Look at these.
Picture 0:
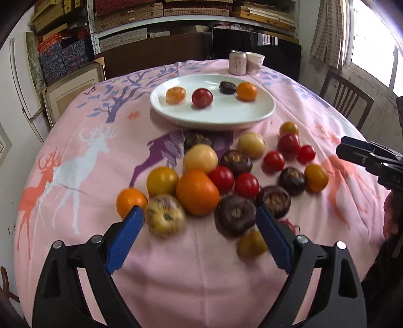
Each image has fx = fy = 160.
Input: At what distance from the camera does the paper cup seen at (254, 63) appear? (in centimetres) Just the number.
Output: 44.8
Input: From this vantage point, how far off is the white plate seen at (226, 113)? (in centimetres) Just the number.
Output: 28.5
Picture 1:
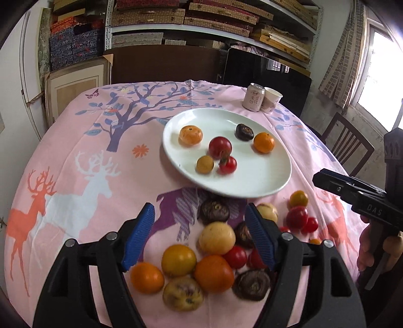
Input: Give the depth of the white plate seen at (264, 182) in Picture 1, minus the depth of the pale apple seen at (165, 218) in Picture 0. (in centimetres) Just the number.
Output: 13.4
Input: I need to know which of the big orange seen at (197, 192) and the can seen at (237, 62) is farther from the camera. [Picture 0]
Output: can
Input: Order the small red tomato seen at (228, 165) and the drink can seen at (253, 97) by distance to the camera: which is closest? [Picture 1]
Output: small red tomato
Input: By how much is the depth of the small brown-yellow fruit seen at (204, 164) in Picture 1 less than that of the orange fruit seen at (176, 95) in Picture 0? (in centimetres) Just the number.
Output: 5.1
